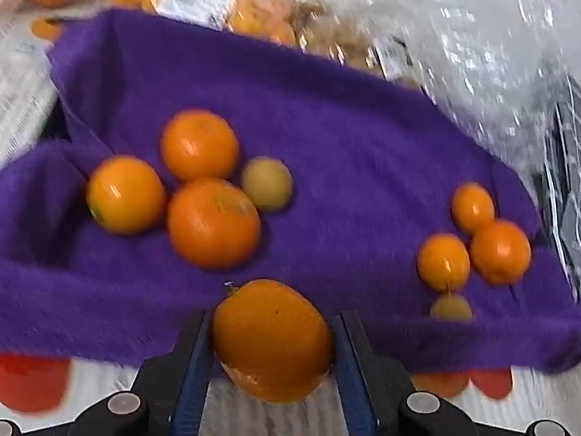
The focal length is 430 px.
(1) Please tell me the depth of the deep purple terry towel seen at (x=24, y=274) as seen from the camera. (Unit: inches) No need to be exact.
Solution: 5 inches.
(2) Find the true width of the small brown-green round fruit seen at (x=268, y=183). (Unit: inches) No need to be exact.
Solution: 1 inch.
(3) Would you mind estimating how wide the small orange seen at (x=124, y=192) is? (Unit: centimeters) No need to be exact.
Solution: 4 centimeters.
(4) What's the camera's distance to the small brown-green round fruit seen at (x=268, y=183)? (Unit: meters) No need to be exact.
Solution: 0.22 meters.
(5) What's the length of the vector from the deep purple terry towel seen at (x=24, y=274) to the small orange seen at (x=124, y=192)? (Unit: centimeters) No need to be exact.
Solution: 6 centimeters.
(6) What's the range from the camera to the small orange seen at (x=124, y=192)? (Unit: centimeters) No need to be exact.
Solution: 18 centimeters.
